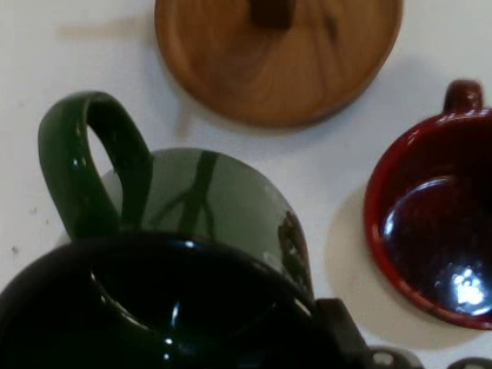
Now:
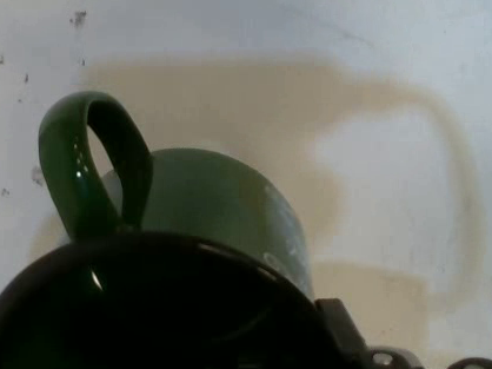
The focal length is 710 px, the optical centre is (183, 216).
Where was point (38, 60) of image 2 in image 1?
[56, 211]
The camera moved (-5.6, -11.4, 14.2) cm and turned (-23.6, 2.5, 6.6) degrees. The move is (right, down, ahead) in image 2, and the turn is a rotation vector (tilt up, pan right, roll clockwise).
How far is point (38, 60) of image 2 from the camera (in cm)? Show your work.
In image 1: (56, 211)
Lens distortion: small
Corrected for the turn = (56, 211) rotated by (23.6, -2.5, -6.6) degrees = (-7, -82)
Shift in y = -82 - 60 = -142 px
Pixels from centre = -82 - 216 = -298 px
Depth = (focal length · move down - pixels from centre · move ahead) / shift = (710 · (-11.4) - (-298) · 14.2) / (-142) = (-8094 - (-4231.6)) / (-142) = -3862.4 / (-142) = 27.2 cm
